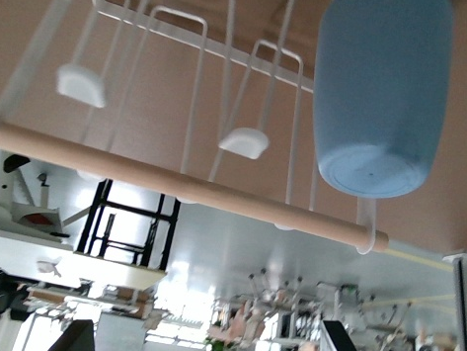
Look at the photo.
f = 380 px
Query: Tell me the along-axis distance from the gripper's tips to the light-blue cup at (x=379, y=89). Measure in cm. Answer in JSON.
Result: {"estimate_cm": 2.8}
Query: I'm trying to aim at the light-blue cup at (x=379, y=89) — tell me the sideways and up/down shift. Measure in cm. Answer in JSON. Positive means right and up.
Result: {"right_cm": 8.0, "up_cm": 10.5}
